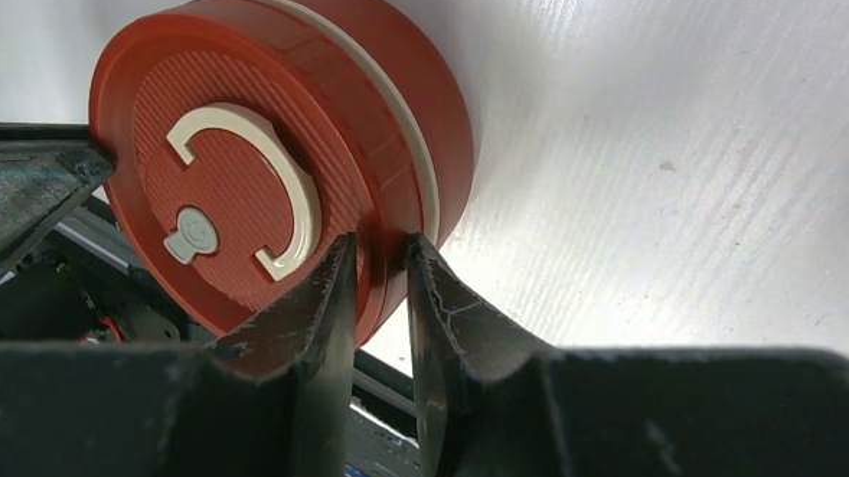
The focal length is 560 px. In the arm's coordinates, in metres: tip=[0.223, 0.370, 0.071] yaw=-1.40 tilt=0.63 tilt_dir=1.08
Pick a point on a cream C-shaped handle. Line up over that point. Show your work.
Cream C-shaped handle: pixel (299, 208)
Where the gripper would land: (380, 241)
Offset right in the image ≈ -0.020 m
Offset up in the image ≈ 0.008 m
Image right, in the arm's axes = (cos(yaw), sin(yaw)) = (cos(-1.40), sin(-1.40)) = (0.170, -0.985)
Image up, in the arm's axes = (-sin(yaw), cos(yaw)) = (0.985, 0.170)
Move = offset right × image right + offset up × image up = -0.020 × (0.170, -0.985) + 0.008 × (0.985, 0.170) = (0.004, 0.021) m
Target = tip + move = (0.223, 0.370) + (0.004, 0.021) = (0.227, 0.391) m
Length of the move = √(0.004² + 0.021²) = 0.021 m
Lined up before moving (within 0.02 m)? 0.021 ≥ 0.02, so no
